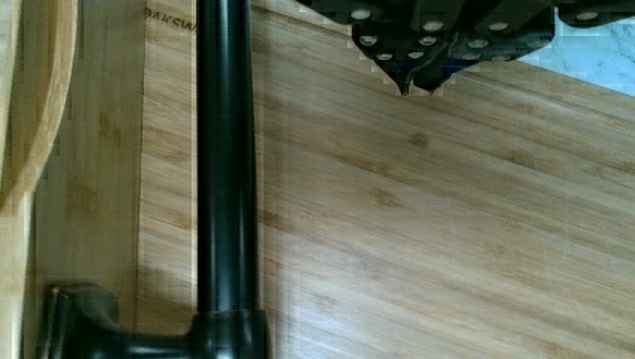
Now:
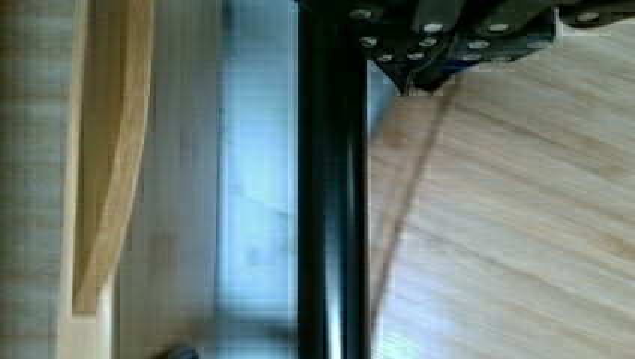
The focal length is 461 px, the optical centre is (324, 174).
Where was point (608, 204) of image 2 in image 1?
[173, 186]
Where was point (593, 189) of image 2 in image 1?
[159, 174]
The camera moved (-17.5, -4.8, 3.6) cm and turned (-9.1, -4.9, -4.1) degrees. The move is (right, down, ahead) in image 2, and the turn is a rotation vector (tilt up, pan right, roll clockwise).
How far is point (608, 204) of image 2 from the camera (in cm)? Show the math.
Same point in image 1: (173, 186)
Lens distortion: small
Corrected for the turn = (173, 186) rotated by (9.1, 4.9, 4.1) degrees = (216, 104)
Disparity in x = 216 - 608 = -392 px
Pixels from centre = 216 - 324 = -108 px
Depth = (focal length * move right - pixels from centre * move ahead) / disparity = (461 * (-17.5) - (-108) * 3.6) / (-392) = (-8067.5 - (-388.8)) / (-392) = -7678.7 / (-392) = 19.6 cm
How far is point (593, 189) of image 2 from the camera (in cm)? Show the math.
Same point in image 1: (159, 174)
Lens distortion: small
Corrected for the turn = (159, 174) rotated by (9.1, 4.9, 4.1) degrees = (203, 91)
Disparity in x = 203 - 593 = -390 px
Pixels from centre = 203 - 324 = -121 px
Depth = (focal length * move right - pixels from centre * move ahead) / disparity = (461 * (-17.5) - (-121) * 3.6) / (-390) = (-8067.5 - (-435.6)) / (-390) = -7631.9 / (-390) = 19.6 cm
